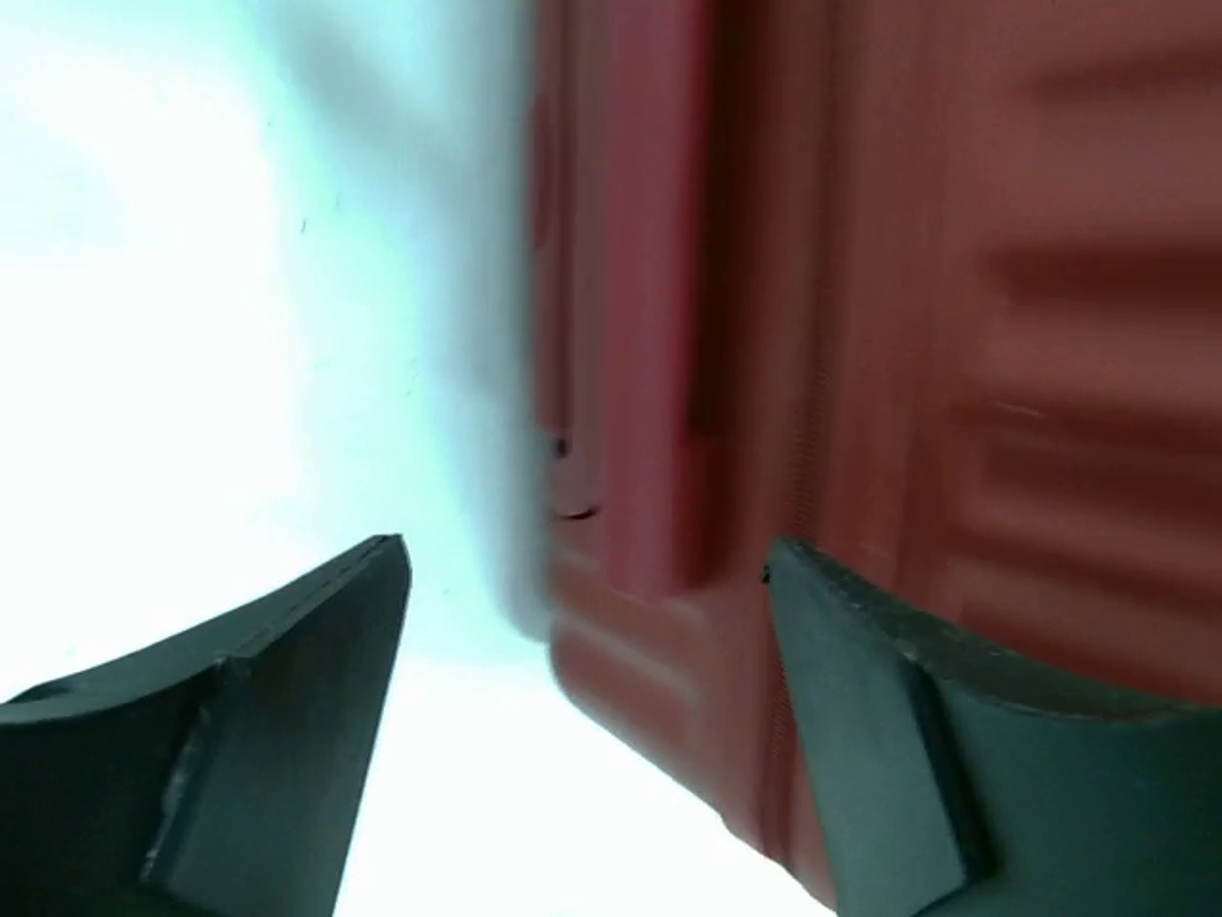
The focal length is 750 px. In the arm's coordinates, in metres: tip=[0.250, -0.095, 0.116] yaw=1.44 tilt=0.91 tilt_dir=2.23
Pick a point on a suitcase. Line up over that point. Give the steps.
Suitcase: pixel (860, 287)
Where the gripper would land: (354, 444)
Offset right in the picture ~ 0.069 m
Offset up in the picture ~ 0.048 m
Picture right, in the arm's axes = (cos(yaw), sin(yaw)) = (cos(1.44), sin(1.44)) = (0.130, 0.991)
Picture up, in the arm's axes = (-sin(yaw), cos(yaw)) = (-0.991, 0.130)
Move = offset right * picture right + offset up * picture up = 0.069 * (0.130, 0.991) + 0.048 * (-0.991, 0.130) = (-0.039, 0.075) m
Target = tip + move = (0.250, -0.095) + (-0.039, 0.075) = (0.211, -0.020) m
Length of the move = sqrt((-0.039)**2 + 0.075**2) = 0.085 m
Lined up already (within 0.02 m)? 0.085 >= 0.02, so no
